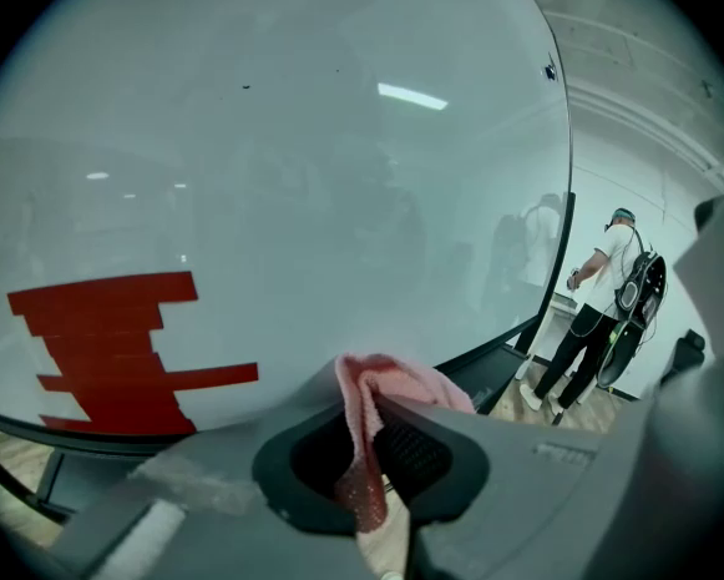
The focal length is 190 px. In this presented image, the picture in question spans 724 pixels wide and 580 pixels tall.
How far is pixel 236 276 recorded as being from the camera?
0.079 metres

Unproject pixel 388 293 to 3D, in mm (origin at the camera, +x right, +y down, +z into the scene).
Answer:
(16, 2, 117)

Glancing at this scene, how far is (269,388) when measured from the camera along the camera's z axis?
9.8 cm

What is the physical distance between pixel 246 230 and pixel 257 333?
2.10 inches

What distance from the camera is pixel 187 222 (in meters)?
0.061

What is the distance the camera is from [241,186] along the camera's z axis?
6.9cm

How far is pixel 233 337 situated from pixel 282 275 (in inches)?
1.67

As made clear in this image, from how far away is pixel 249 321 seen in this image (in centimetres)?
8.7

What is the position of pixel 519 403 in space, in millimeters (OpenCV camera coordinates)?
(1233, 872, 1076)

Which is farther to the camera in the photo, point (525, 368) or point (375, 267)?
point (525, 368)

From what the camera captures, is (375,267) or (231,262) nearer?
(231,262)

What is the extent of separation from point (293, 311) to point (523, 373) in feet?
6.753

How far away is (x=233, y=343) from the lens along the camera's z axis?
8.5 centimetres

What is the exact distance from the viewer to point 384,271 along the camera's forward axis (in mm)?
113

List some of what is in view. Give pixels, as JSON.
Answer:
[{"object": "red tape strips", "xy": [117, 349]}]

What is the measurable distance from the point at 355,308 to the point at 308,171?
7.5 cm

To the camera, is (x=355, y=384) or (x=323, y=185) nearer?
(x=323, y=185)

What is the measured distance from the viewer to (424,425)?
0.064 meters
